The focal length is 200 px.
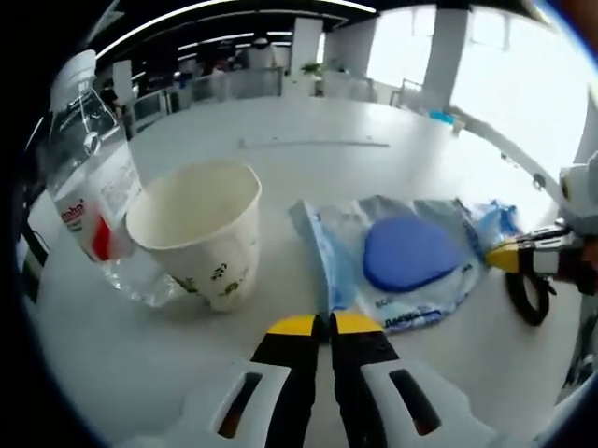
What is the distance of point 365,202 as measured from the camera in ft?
0.632

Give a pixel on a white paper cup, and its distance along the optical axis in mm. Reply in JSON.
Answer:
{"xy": [201, 229], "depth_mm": 115}

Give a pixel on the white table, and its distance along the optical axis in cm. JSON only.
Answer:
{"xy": [308, 163], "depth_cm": 27.1}

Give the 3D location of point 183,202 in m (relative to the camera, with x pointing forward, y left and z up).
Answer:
(0.099, 0.081, 0.017)

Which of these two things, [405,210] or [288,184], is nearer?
[405,210]

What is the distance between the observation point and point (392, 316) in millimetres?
121

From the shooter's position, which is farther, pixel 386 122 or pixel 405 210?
pixel 386 122

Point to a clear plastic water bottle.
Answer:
(89,191)

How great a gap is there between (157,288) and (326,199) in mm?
190

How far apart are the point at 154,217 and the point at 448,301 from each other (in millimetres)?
214

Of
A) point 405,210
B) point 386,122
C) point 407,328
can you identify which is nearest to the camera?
point 407,328

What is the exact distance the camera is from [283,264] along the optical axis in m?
0.152

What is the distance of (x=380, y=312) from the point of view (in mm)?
124

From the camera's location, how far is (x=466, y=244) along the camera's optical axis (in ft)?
0.561

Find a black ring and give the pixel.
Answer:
[528,297]

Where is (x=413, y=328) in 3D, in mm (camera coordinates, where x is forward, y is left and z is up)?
(121, -69, -72)

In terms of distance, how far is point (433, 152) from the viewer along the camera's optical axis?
1.324 feet

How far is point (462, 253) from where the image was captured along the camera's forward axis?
164 millimetres

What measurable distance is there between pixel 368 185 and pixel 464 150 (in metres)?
0.580

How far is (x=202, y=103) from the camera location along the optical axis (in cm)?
156.4

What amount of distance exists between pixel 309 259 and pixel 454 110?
2.797 m
